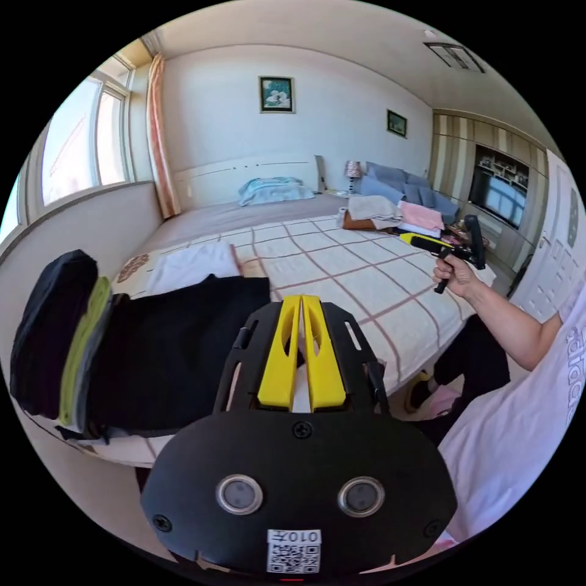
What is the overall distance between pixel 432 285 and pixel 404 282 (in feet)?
0.385

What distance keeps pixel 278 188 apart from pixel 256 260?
1381 mm

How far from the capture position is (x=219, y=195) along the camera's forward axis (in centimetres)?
168.9

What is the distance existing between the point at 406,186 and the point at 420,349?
3.026m

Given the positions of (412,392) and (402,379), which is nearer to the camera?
(402,379)

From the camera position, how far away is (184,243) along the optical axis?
82.3 centimetres

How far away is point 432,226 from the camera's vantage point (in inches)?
26.28

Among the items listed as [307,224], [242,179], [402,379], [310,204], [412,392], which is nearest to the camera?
[402,379]

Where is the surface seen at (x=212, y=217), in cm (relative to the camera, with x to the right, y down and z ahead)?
(-67.6, -66.9, 122.3)

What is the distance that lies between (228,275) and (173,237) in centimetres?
97.3

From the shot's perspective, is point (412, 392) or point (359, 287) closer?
point (359, 287)

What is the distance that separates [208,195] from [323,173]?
4.981 ft

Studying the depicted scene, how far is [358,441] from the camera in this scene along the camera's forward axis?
4.1 cm

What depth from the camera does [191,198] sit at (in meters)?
1.602

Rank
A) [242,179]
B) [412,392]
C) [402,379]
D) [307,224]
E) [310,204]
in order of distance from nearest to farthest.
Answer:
[402,379], [412,392], [307,224], [310,204], [242,179]

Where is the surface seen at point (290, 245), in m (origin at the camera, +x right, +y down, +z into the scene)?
(-0.014, -0.223, 0.697)

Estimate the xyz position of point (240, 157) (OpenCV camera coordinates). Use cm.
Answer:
(-63.4, -165.4, 154.0)

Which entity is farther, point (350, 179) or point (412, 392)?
point (350, 179)

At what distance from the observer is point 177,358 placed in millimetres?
242

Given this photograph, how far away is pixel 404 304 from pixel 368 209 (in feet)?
2.129

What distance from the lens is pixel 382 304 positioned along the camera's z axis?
1.374ft

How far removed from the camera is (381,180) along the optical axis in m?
1.938

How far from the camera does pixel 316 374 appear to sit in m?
0.071
